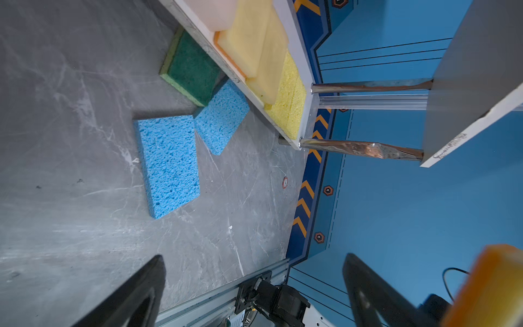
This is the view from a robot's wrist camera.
> Looking at this frame, should the TCP go left to align with the green sponge at (x=189, y=70)? Reply YES or NO.
YES.
> Say whether the pale yellow sponge at (x=262, y=84) is left of the gripper. Reply YES or NO.
NO.
> Would you say the bright sponge at (x=164, y=135) is left or right of the gripper?
Left.
> In this picture, how far from the camera is the green sponge at (x=189, y=70)? No need to be exact.
24 cm.
> How far forward, along the gripper's axis, is the bright sponge at (x=164, y=135) from the tips of the jaws? No need to be exact.
16 cm.
> How far is the pale yellow sponge at (x=262, y=84) from me, looking through this camera? No need to be exact.
27 cm.
> To line the tool tip up with the green sponge at (x=189, y=70), do you move up or down in the image?
Up.
